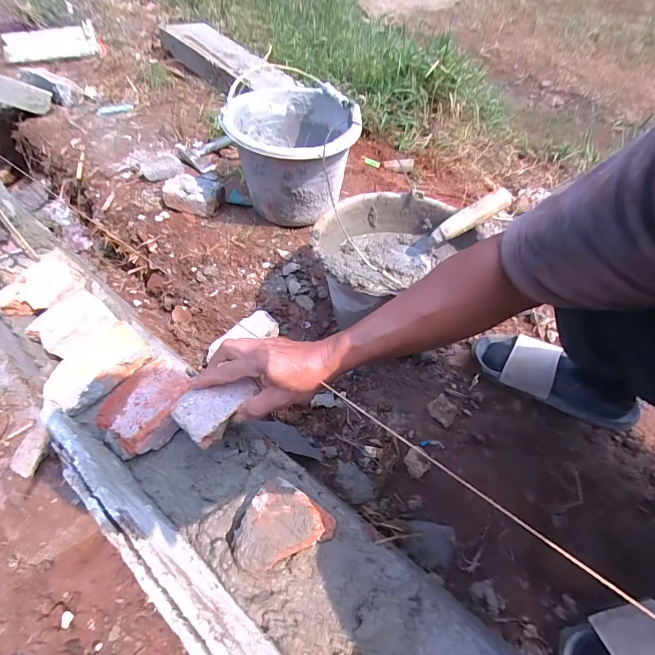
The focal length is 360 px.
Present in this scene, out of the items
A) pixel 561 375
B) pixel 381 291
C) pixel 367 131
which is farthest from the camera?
pixel 367 131

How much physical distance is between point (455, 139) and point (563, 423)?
2.873 feet

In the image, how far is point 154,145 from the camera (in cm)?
98.5

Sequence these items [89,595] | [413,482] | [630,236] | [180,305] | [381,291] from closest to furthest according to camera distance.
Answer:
[630,236]
[89,595]
[381,291]
[413,482]
[180,305]

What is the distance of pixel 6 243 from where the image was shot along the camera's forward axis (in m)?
0.68

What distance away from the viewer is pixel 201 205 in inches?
30.43

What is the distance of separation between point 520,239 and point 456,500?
0.39 m

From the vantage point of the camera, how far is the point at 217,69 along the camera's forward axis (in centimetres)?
120.5

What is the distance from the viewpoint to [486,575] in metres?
0.47

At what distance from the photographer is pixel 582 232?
243mm

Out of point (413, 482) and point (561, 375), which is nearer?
point (413, 482)

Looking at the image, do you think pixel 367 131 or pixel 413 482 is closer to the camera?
pixel 413 482

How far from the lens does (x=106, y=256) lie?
2.778ft

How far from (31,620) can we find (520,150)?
56.16 inches

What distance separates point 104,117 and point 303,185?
35.09 inches

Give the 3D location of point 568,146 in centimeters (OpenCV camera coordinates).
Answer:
(76.6, -57.4, 114.5)

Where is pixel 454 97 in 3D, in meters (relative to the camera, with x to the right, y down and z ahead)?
(0.384, -0.693, 1.088)

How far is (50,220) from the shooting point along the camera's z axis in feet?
3.12

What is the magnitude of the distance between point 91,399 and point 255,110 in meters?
0.64

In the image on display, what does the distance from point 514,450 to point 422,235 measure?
38.2 centimetres

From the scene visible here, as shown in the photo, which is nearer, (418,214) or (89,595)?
(89,595)

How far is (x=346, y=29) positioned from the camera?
1401mm

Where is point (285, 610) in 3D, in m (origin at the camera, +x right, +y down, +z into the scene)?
(-0.038, 0.258, 0.330)
